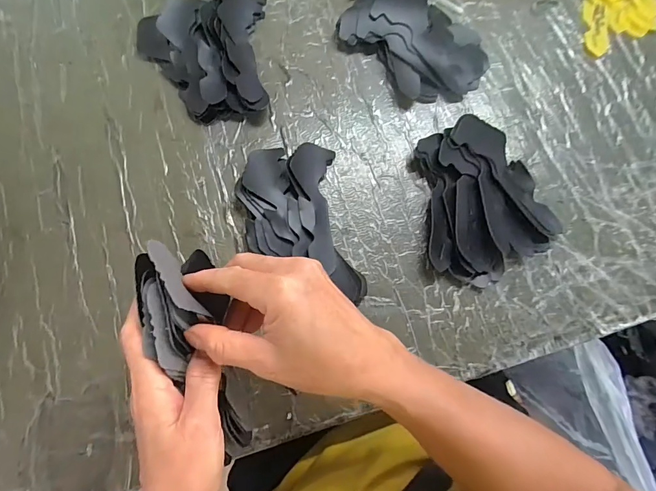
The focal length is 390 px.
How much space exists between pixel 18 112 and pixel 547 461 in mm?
587

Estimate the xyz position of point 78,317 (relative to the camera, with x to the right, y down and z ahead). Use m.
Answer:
(-0.246, 0.071, 0.360)

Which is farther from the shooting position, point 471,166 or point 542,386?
point 542,386

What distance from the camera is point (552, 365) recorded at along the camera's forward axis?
2.140 ft

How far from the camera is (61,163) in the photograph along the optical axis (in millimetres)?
391

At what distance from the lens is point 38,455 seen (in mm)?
330

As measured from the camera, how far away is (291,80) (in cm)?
43.7

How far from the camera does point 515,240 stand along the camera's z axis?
1.321 feet

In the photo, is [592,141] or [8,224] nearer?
[8,224]

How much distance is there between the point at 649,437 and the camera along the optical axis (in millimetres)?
867

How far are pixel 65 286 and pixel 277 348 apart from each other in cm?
27.4

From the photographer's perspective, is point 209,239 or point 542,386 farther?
point 542,386

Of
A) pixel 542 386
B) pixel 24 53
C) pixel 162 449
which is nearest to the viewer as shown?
pixel 162 449

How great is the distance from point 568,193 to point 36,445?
56.9 cm

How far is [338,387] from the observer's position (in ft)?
0.754

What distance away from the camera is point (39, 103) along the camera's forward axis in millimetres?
402

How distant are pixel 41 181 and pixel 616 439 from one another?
27.82 inches

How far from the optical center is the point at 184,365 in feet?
0.807

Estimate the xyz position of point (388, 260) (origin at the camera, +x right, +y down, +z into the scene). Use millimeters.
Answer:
(59, 14, 403)

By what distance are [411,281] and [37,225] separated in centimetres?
38.9

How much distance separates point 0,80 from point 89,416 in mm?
388

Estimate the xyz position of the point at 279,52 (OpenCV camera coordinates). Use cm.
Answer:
(-5.8, -22.6, 44.3)

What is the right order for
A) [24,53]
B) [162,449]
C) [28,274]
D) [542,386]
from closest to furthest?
[162,449]
[28,274]
[24,53]
[542,386]
